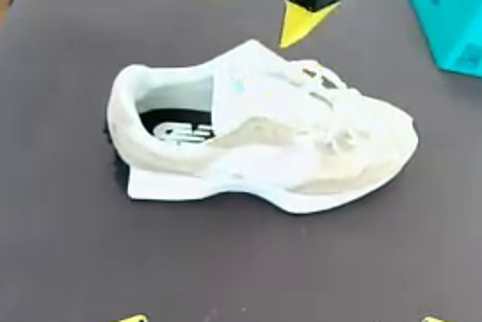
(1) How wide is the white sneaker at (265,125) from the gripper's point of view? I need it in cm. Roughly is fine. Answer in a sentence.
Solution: The white sneaker at (265,125) has a width of 12 centimeters.
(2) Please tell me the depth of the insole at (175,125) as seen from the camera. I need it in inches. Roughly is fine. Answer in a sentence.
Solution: The depth of the insole at (175,125) is 13 inches.
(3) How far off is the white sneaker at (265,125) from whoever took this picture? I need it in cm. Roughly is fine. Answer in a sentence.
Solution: Seen from the camera, the white sneaker at (265,125) lies at a depth of 26 centimeters.
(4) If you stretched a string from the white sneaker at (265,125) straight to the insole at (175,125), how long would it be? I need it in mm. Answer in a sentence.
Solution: The estimated distance from the insole at (175,125) to the white sneaker at (265,125) is 106 millimeters.
